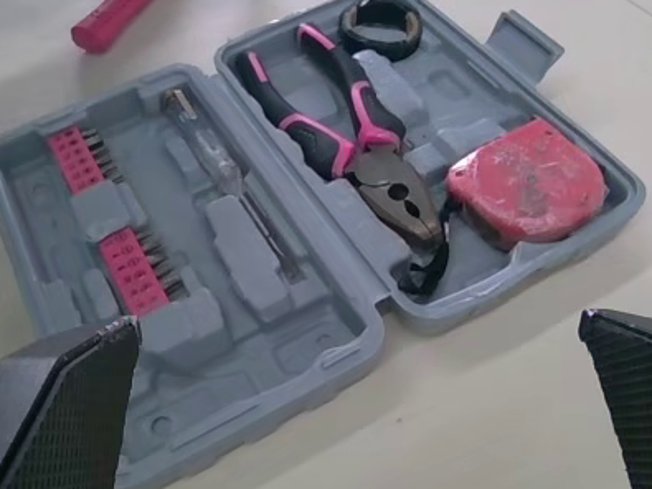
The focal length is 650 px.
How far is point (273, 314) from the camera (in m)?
0.26
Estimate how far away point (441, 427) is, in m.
0.24
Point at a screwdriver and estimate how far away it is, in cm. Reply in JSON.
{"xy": [210, 154], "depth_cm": 31.0}
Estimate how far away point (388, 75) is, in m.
0.33
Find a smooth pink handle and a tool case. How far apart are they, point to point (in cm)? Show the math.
Smooth pink handle: pixel (104, 23), depth ≈ 38.6 cm
Tool case: pixel (258, 344), depth ≈ 25.6 cm
Difference across the image ≈ 20.1 cm
Depth difference = 38.6 - 25.6 = 13.0 cm
Total distance = √(difference across the image² + depth difference²) = √(20.1² + 13.0²) = 23.9 cm
